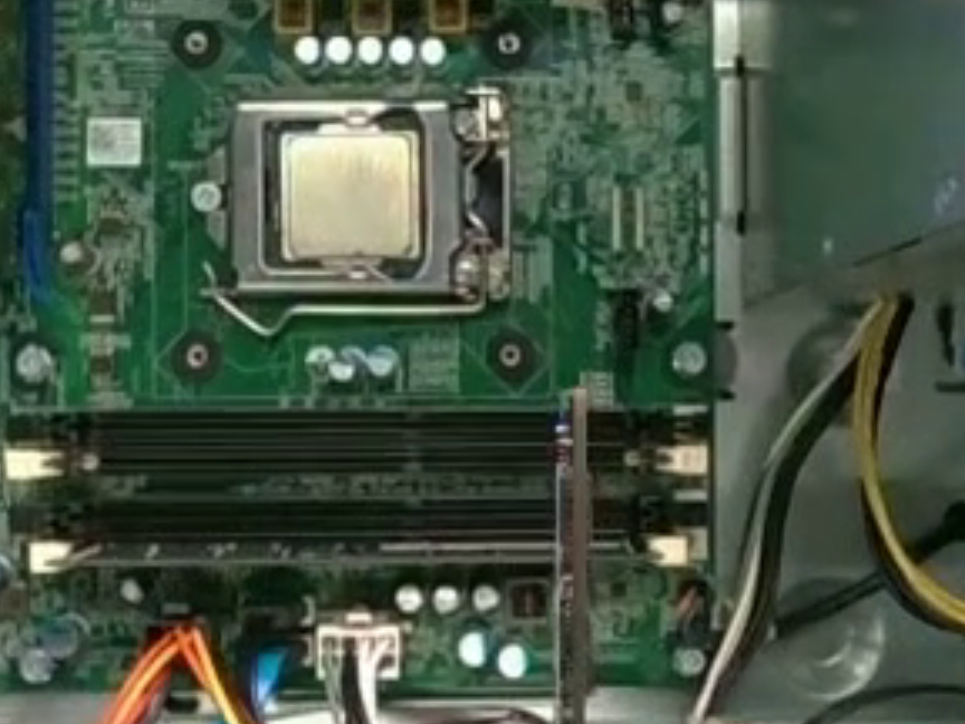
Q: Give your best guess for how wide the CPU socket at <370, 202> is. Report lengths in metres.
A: ~0.046m
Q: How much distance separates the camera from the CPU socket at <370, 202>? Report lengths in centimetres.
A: ~31.3cm
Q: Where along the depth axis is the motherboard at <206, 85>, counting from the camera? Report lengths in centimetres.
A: ~31.7cm
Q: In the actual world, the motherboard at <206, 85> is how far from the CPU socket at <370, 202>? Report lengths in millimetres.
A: ~49mm
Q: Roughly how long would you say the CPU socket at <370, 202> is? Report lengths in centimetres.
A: ~6.5cm
